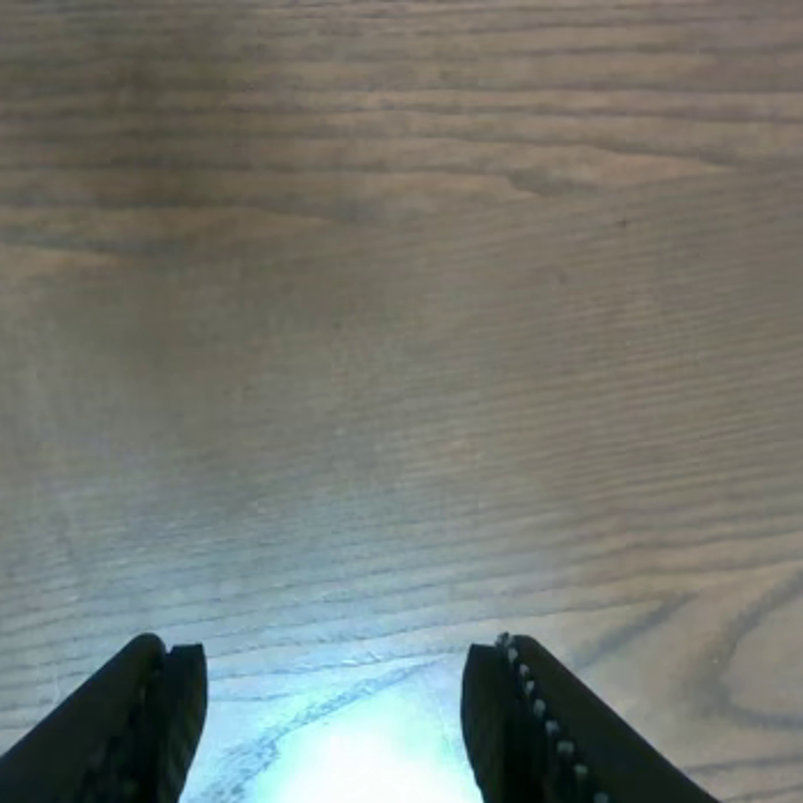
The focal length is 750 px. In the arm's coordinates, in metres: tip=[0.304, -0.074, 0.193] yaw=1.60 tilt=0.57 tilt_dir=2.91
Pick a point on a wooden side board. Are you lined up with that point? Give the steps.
Wooden side board: pixel (645, 424)
Where the gripper would land: (250, 547)
Error right in the picture ≈ 0.168 m
Error up in the picture ≈ 0.052 m
Picture right, in the arm's axes = (cos(yaw), sin(yaw)) = (cos(1.60), sin(1.60)) = (-0.029, 1.000)
Picture up, in the arm's axes = (-sin(yaw), cos(yaw)) = (-1.000, -0.029)
Move = error right × picture right + error up × picture up = 0.168 × (-0.029, 1.000) + 0.052 × (-1.000, -0.029) = (-0.057, 0.166) m
Goal = tip + move = (0.304, -0.074) + (-0.057, 0.166) = (0.247, 0.092) m
Distance to move = √((-0.057)² + 0.166²) = 0.176 m
Lined up (within 0.02 m)? 0.176 ≥ 0.02, so no
